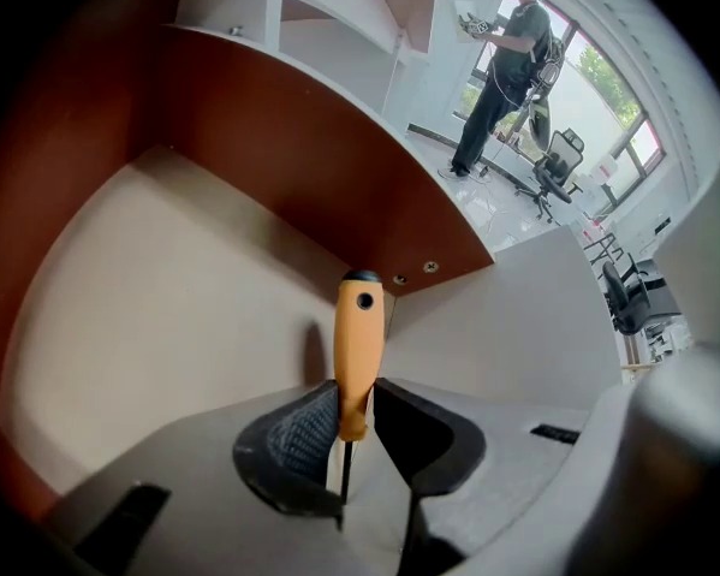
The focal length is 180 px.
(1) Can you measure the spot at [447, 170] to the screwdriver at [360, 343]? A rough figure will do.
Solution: About 2004 mm
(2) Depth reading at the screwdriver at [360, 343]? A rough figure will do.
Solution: About 93 mm
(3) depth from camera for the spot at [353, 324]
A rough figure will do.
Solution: About 92 mm
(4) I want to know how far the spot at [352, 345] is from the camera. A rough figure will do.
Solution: About 92 mm
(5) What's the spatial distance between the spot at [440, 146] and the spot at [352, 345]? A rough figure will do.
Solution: About 2793 mm
